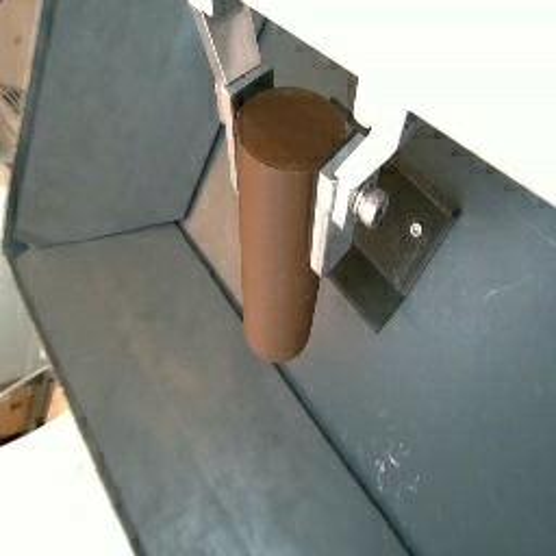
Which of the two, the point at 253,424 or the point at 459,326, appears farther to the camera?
the point at 253,424

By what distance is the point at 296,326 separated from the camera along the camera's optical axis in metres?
0.166

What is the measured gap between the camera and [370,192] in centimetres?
10.7

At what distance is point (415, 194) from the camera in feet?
1.031

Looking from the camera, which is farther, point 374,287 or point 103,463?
point 103,463

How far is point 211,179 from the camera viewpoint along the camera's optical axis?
45.5cm

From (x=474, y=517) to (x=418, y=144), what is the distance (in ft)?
0.877

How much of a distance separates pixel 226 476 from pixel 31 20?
1.335 metres

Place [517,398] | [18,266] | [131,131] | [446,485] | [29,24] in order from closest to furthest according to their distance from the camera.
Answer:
[517,398] < [446,485] < [131,131] < [18,266] < [29,24]

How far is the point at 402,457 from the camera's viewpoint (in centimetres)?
34.4

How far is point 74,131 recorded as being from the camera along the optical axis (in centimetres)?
42.5

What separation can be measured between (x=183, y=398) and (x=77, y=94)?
30.5cm

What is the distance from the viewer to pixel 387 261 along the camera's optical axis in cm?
33.3

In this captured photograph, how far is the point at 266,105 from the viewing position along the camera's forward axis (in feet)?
0.428

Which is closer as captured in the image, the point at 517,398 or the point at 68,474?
the point at 517,398

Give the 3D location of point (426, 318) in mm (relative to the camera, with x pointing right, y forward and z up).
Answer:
(149, 323, -29)

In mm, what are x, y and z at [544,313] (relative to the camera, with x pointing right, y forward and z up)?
(223, 275, -22)

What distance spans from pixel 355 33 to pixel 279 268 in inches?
2.98

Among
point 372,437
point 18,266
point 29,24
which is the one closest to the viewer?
point 372,437

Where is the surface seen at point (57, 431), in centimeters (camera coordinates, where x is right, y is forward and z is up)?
(-24.7, 38.8, -13.3)

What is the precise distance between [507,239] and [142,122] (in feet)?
1.342

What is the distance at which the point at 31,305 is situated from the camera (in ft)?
1.484

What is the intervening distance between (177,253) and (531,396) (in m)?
0.412
